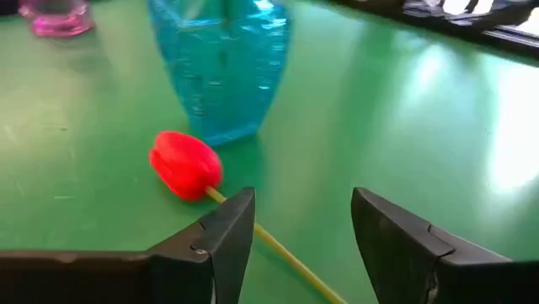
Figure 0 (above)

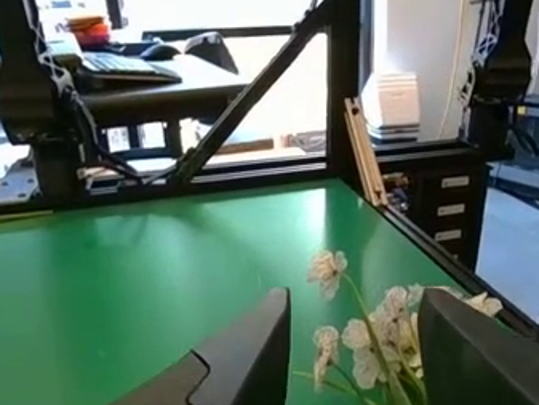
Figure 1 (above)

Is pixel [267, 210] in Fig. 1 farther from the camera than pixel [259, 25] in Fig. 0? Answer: Yes
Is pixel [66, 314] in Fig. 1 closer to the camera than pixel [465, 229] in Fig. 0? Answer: No
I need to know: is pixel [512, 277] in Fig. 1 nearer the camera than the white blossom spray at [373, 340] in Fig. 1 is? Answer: No
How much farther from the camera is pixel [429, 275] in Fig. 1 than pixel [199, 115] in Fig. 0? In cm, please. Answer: 28.7 centimeters
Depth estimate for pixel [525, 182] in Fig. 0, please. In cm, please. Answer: 23.9 centimeters
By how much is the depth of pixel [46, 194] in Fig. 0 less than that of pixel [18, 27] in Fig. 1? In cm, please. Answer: 39.6 centimeters
